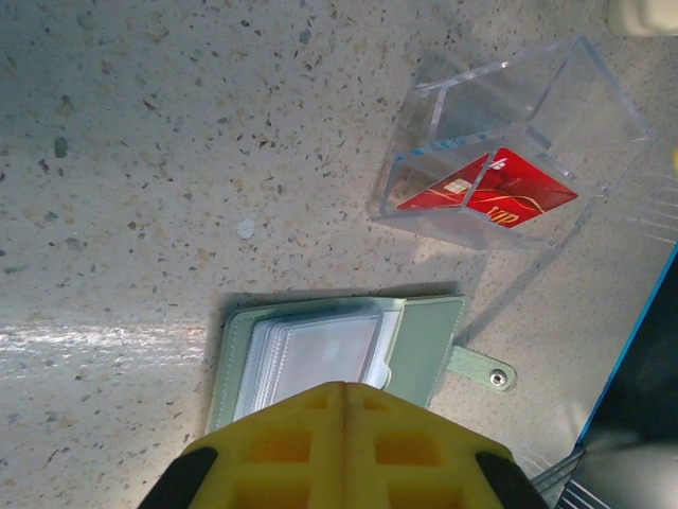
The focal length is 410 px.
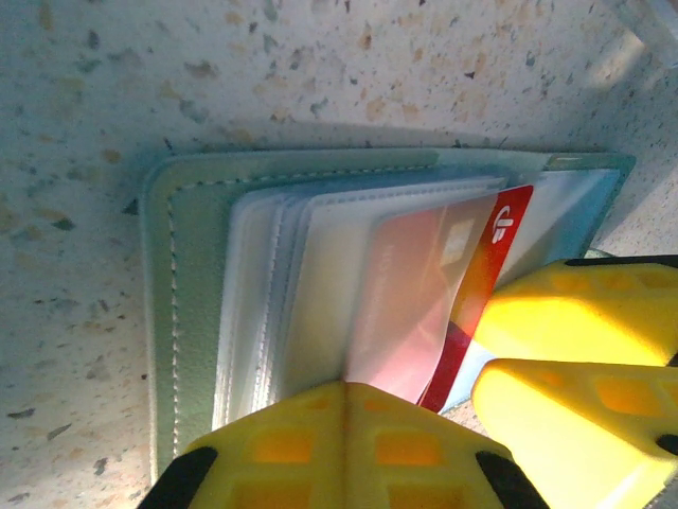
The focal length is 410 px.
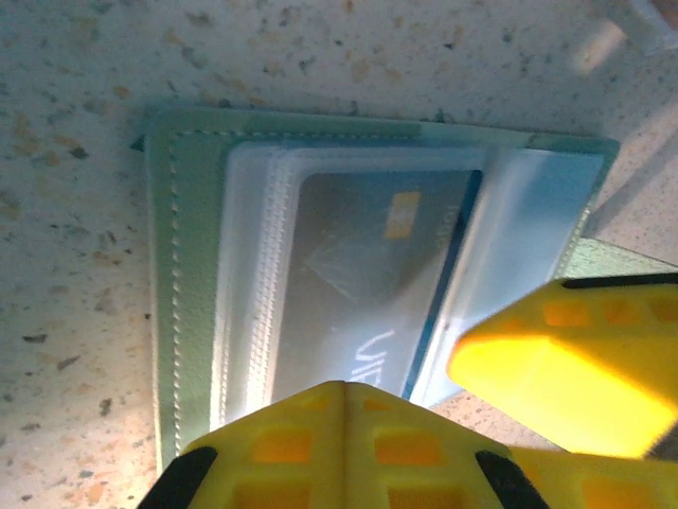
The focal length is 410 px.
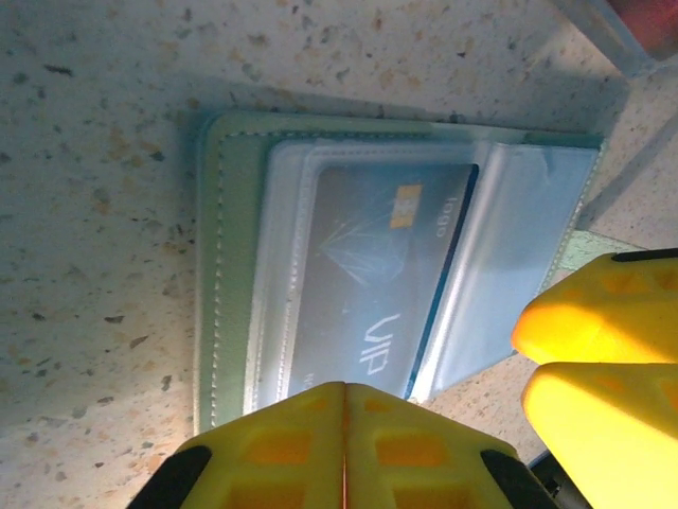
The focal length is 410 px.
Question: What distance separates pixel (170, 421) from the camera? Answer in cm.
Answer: From the look of it, pixel (170, 421) is 9.8 centimeters from the camera.

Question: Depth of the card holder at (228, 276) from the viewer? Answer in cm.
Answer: In this image, the depth of the card holder at (228, 276) is roughly 8.1 centimeters.

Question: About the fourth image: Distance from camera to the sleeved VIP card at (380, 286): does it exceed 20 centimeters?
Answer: no

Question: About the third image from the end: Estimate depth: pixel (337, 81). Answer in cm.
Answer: The depth at pixel (337, 81) is 6.6 centimeters.

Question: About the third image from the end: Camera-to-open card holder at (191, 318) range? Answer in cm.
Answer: The camera is separated from the open card holder at (191, 318) by 6.5 centimeters.

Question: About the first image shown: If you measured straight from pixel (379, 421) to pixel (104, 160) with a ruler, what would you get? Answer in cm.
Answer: distance from pixel (379, 421) to pixel (104, 160) is roughly 10.6 centimeters

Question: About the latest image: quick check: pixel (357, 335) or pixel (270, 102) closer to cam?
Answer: Of pixel (357, 335) and pixel (270, 102), the one in front from the camera's view is pixel (270, 102).

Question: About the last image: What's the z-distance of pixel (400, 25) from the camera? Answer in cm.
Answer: From the look of it, pixel (400, 25) is 8.8 centimeters from the camera.

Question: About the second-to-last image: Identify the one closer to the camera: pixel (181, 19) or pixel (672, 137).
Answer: Between pixel (181, 19) and pixel (672, 137), the lens is nearest to pixel (181, 19).

